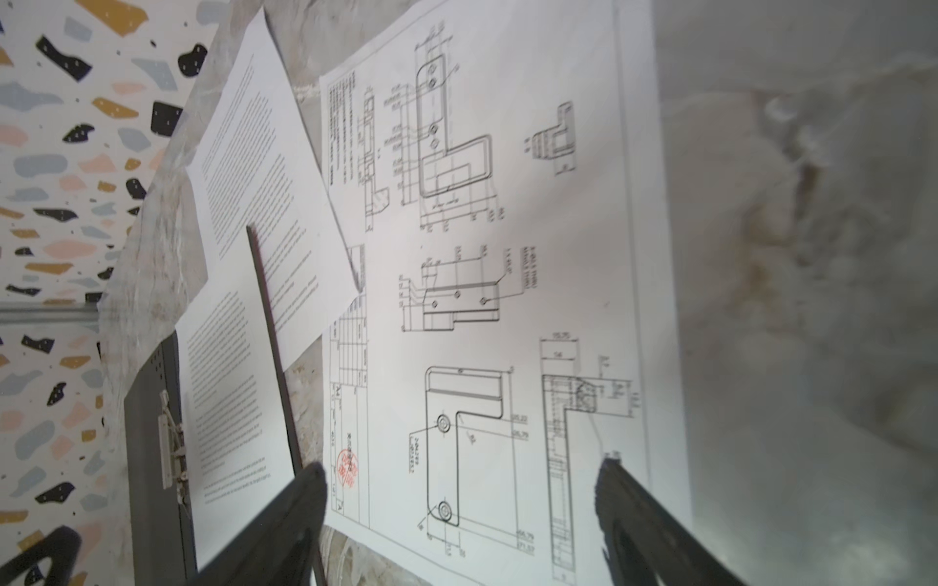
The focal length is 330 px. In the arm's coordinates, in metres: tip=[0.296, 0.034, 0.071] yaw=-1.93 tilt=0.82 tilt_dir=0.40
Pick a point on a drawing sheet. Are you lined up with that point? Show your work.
Drawing sheet: at (503, 367)
Going straight down, the gripper lands at: (538, 425)
Offset right in the picture ≈ -0.016 m
Offset up in the picture ≈ 0.022 m
Picture right, in the arm's axes = (cos(yaw), sin(yaw)) = (cos(-1.93), sin(-1.93)) = (-0.352, -0.936)
Picture up, in the arm's axes = (-sin(yaw), cos(yaw)) = (0.936, -0.352)
Move = offset right × picture right + offset up × picture up = -0.016 × (-0.352, -0.936) + 0.022 × (0.936, -0.352) = (0.026, 0.007) m
Target = tip + move = (0.296, 0.034) + (0.026, 0.007) = (0.322, 0.041) m
Distance to move = √(0.026² + 0.007²) = 0.027 m
Lined up (within 0.02 m)? 0.027 ≥ 0.02, so no
